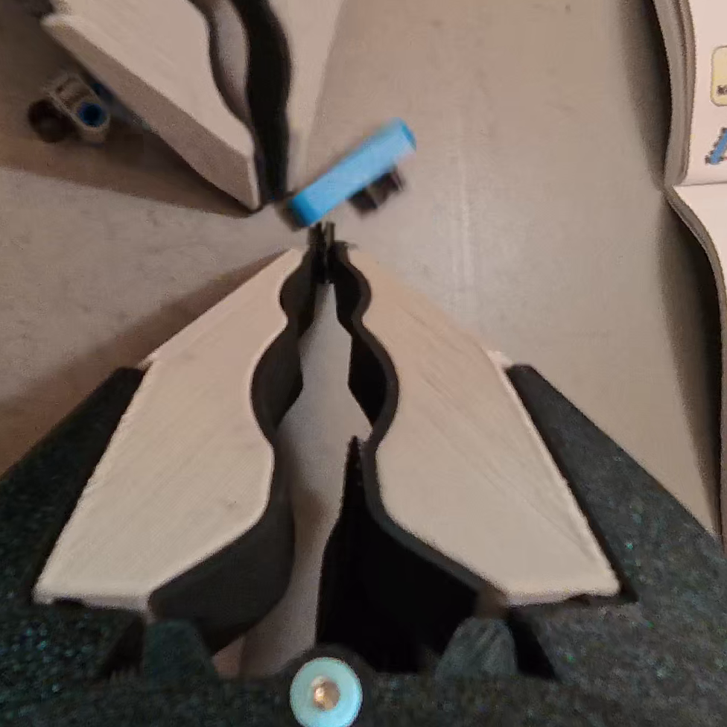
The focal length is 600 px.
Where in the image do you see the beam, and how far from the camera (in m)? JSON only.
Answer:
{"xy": [348, 170], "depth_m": 0.151}

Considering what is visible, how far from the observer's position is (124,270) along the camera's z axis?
13.9 centimetres

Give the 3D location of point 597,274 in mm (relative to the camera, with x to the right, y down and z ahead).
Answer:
(70, -29, 185)

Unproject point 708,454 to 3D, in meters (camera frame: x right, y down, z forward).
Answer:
(0.109, 0.027, 0.201)

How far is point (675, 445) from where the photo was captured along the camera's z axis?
0.196 meters

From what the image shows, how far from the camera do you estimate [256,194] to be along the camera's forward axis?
0.461ft

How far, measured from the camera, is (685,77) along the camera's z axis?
0.179 m

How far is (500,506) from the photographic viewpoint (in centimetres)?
7.6

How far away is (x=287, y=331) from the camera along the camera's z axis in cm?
10.2

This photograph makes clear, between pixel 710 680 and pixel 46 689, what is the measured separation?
6.2 cm

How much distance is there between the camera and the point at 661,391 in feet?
0.637

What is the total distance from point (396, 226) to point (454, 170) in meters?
0.024

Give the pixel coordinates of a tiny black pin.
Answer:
(324, 235)

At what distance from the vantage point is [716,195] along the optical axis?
192 mm
